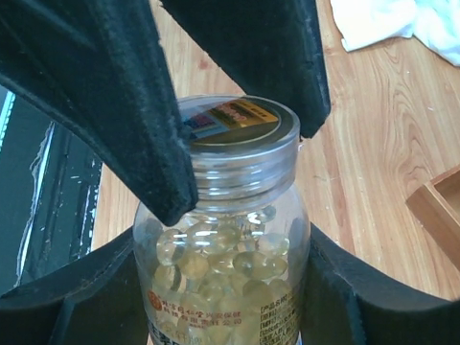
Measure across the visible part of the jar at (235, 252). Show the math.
Physical size ≈ 4.5 cm
Edge pixels: (135, 252), (307, 252)
Apparent size = 307 − 135 = 172 px
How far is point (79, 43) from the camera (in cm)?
6.2
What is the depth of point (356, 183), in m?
0.427
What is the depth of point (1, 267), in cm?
36.2
